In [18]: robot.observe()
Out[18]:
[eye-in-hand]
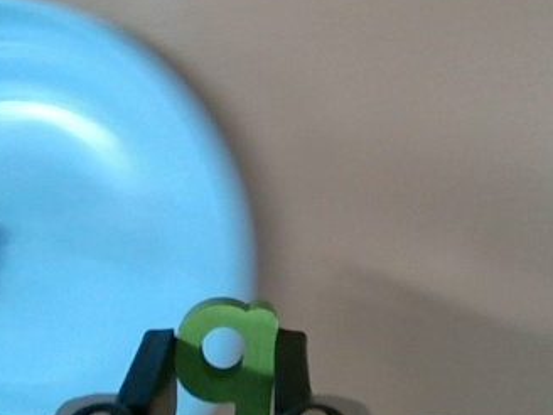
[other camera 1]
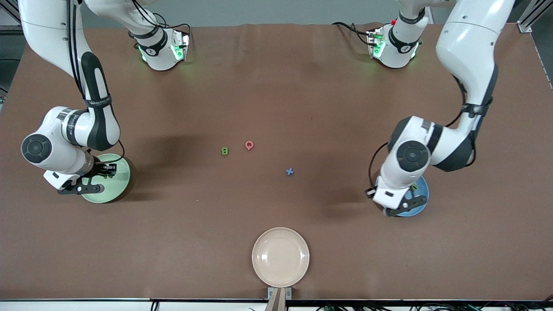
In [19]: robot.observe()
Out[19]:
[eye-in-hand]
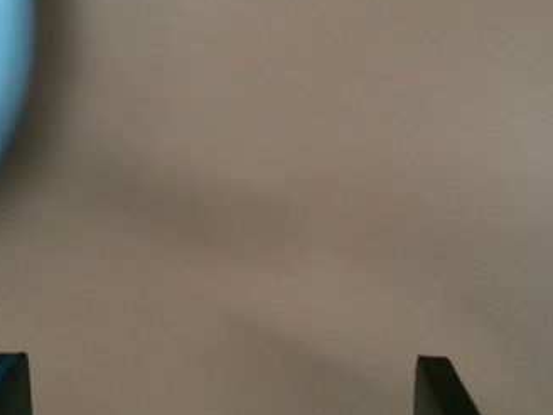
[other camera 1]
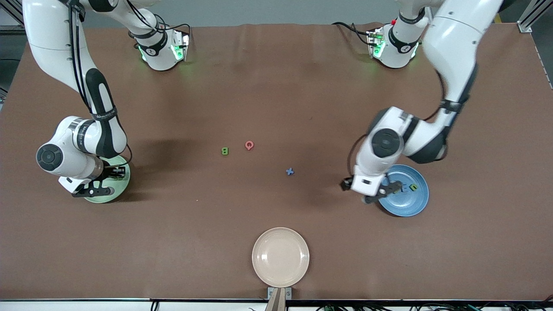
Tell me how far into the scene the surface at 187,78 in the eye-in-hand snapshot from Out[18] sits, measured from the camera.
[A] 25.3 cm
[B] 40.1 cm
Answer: A
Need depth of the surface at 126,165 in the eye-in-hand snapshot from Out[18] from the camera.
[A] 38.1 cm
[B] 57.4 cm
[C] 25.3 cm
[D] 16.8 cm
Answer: C
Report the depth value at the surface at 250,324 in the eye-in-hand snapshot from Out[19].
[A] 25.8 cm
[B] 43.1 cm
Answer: A
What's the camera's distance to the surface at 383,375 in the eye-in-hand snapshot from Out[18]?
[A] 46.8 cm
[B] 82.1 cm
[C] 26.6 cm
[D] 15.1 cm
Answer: C
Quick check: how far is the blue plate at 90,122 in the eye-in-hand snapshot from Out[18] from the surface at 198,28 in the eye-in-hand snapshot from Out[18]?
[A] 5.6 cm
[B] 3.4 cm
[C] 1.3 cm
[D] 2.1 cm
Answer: A
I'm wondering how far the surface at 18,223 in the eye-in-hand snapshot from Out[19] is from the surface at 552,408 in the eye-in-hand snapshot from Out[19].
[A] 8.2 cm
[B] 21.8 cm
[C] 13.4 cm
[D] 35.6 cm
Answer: B
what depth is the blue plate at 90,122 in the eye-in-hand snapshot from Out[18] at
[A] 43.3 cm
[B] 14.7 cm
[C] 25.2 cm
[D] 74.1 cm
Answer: C
